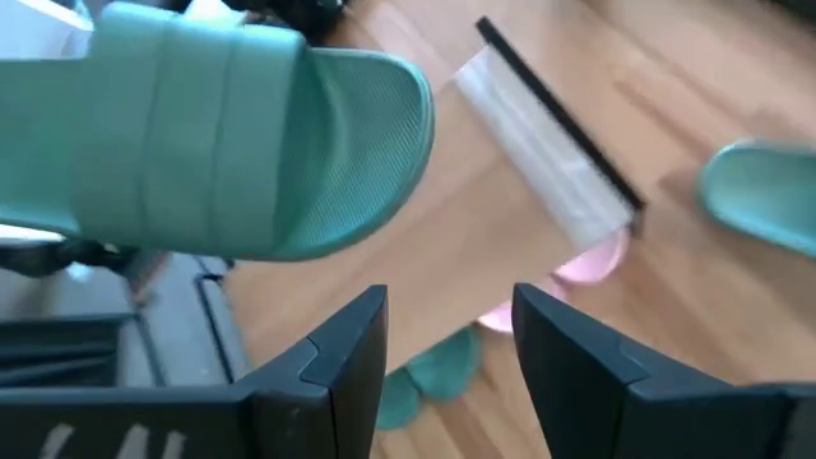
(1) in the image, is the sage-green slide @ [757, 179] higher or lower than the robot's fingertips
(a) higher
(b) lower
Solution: (a) higher
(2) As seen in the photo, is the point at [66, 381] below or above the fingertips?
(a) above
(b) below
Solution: (b) below
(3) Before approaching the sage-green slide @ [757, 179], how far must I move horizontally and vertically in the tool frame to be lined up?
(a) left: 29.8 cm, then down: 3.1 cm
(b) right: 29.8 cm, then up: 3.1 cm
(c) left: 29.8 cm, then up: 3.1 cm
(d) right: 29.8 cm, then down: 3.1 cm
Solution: (d) right: 29.8 cm, then down: 3.1 cm
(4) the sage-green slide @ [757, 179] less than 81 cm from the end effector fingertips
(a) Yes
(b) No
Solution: (a) Yes
